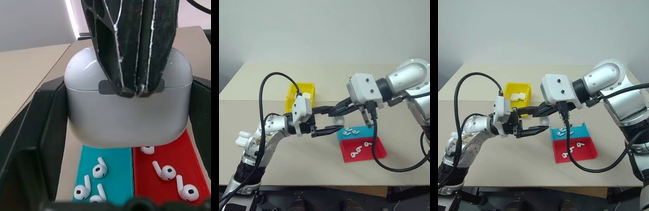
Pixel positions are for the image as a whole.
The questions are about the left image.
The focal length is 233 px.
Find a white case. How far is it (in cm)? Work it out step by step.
Location: (127, 106)
Opposite edges: (68, 97), (189, 98)
Span in the image = sqrt((189 - 68)^2 + (98 - 97)^2) = 121 px
Physical span ≈ 4.8 cm
Depth = focal length * physical span / span in the image = 233 * 4.8 / 121 = 9.2 cm
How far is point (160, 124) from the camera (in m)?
0.09
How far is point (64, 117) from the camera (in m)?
0.09
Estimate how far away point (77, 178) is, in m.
0.28
